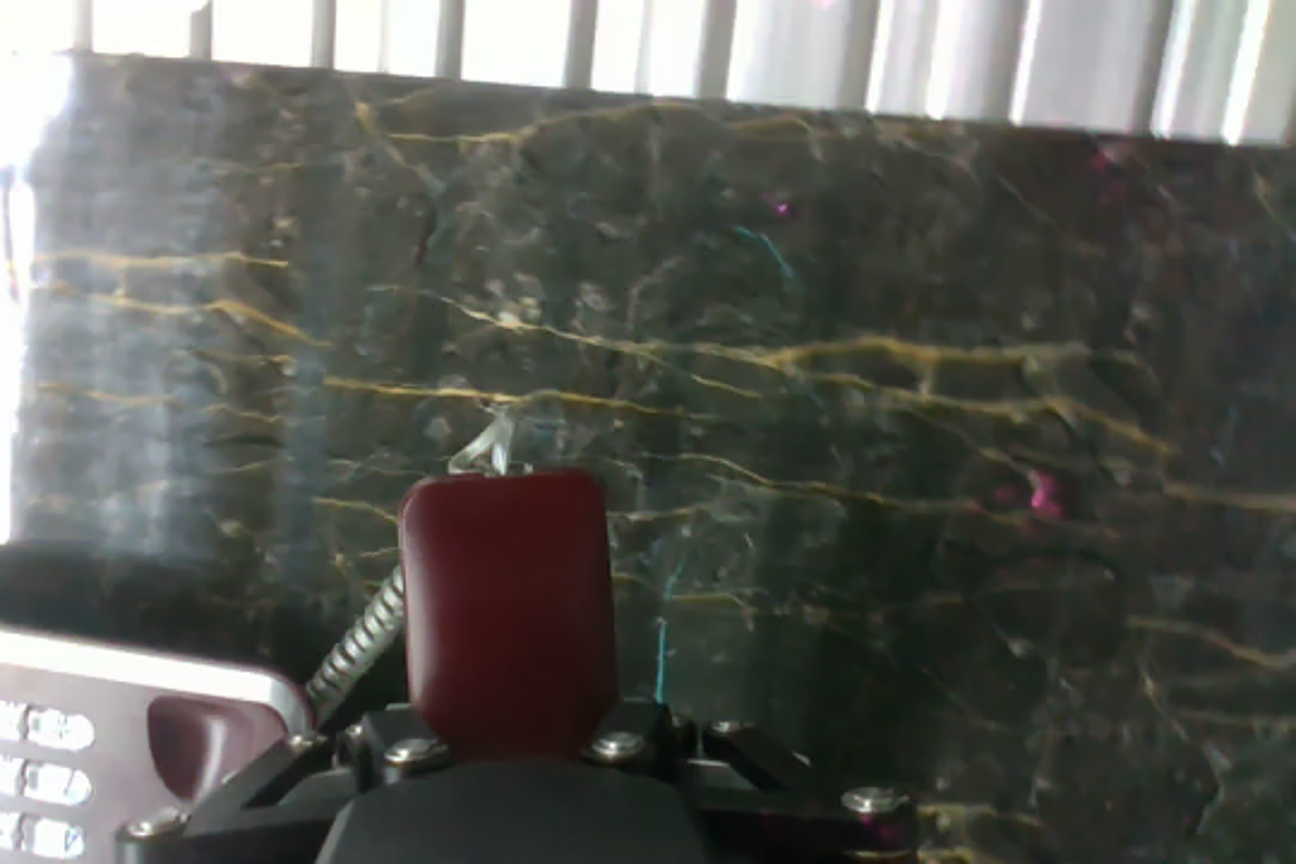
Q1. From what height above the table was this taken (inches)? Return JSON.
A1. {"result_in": 12.9}

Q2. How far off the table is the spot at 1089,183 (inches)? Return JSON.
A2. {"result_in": 0.0}

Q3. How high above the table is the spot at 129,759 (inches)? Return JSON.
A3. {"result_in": 1.7}

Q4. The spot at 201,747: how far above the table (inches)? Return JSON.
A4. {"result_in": 1.6}

